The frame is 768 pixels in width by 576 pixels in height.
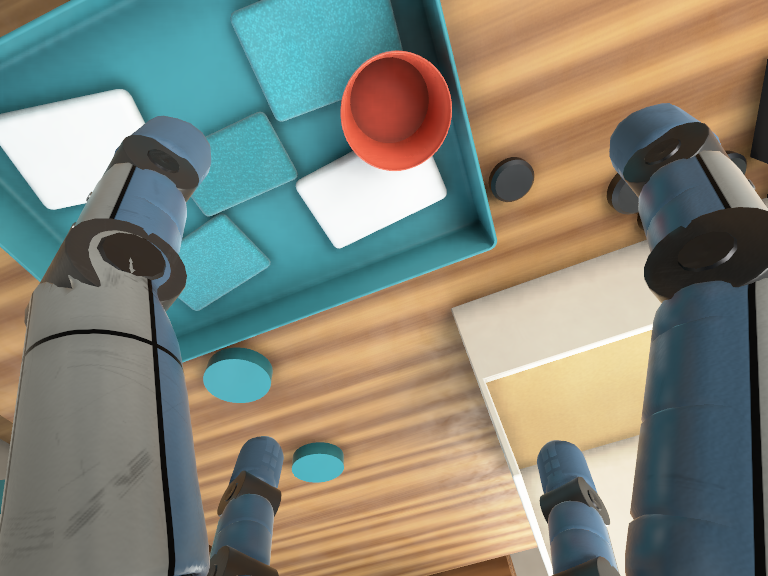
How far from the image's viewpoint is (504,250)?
1.655 feet

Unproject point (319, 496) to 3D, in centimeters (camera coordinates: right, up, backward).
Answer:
(-12.8, -41.3, -80.3)

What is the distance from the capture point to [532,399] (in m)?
0.67

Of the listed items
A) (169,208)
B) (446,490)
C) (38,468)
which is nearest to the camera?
(38,468)

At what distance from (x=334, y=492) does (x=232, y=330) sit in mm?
478

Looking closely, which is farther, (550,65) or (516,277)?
(516,277)

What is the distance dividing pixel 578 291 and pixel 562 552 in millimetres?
420

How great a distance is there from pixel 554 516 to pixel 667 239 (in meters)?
0.11

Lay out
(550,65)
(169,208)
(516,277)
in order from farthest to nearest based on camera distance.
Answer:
(516,277) → (550,65) → (169,208)

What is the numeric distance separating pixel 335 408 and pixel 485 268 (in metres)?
0.33

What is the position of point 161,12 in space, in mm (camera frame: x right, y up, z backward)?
(-182, 225, -331)

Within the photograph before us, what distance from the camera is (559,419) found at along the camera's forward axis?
0.71 meters

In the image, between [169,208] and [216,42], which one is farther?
[216,42]

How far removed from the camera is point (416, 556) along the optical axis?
1016 millimetres

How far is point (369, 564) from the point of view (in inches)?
40.04

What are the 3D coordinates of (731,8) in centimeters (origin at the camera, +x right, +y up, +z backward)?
(31.9, 25.7, -37.3)

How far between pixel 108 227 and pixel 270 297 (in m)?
0.45

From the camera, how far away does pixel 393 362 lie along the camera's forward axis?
1.974 feet

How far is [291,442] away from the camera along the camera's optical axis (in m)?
0.69

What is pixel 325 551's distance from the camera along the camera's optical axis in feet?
3.12

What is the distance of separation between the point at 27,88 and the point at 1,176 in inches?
3.84

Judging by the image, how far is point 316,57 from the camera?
13.73 inches

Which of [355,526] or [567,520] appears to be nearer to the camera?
[567,520]
